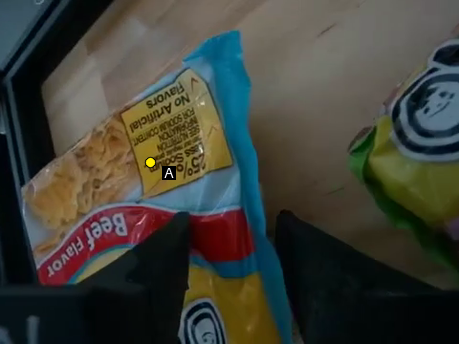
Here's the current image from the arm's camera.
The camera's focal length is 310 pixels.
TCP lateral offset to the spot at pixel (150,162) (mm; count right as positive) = -30
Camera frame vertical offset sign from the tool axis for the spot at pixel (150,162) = up
